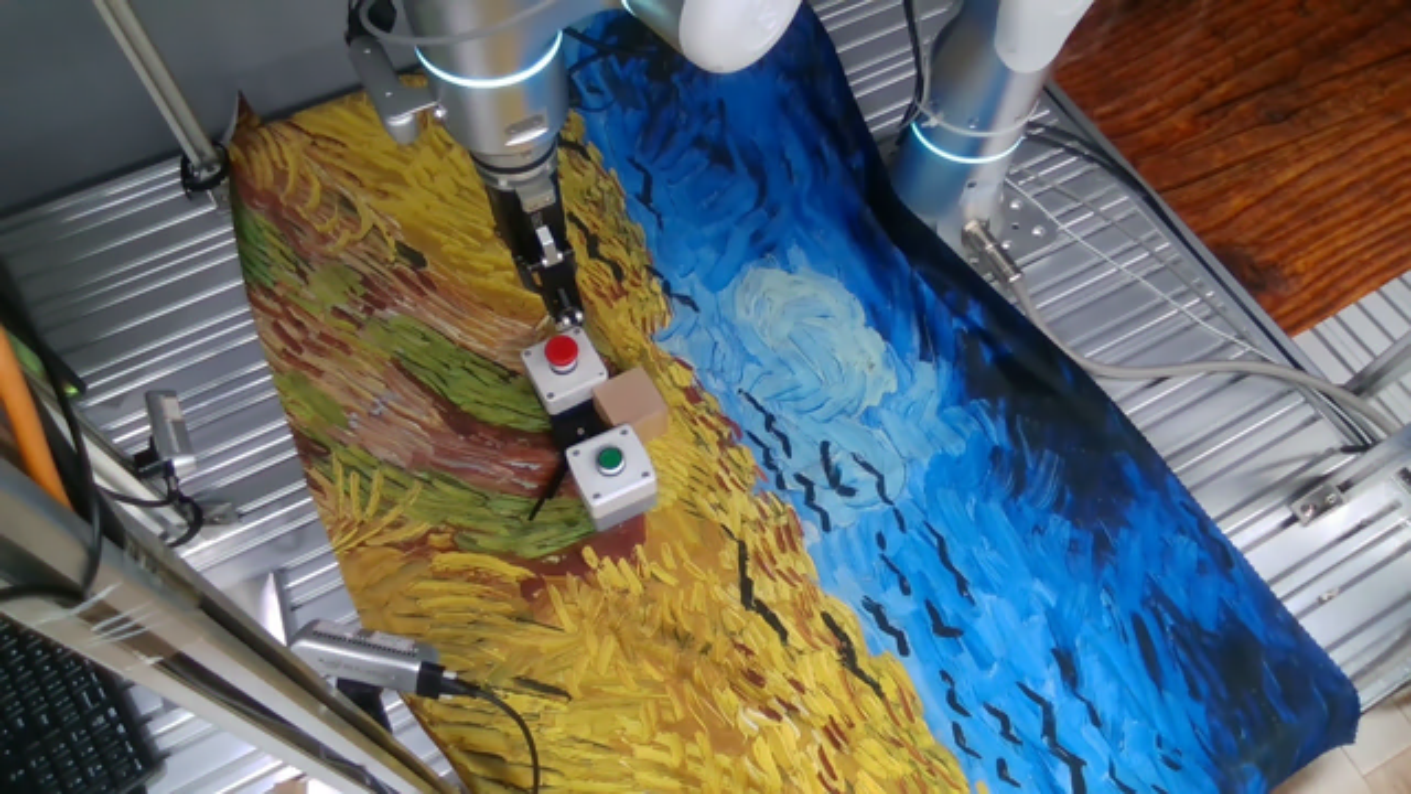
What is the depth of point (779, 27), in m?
0.656
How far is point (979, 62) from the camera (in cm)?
96.7
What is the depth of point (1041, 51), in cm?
95.2
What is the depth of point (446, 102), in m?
0.705
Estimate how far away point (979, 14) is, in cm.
92.6
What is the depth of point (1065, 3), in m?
0.901
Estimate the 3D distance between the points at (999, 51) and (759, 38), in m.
0.391
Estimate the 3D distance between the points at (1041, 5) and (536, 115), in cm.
46.5
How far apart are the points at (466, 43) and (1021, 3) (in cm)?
49.8
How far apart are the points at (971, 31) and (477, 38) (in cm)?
51.4
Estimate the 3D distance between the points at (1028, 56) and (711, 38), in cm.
45.4
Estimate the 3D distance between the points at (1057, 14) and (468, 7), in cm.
55.1
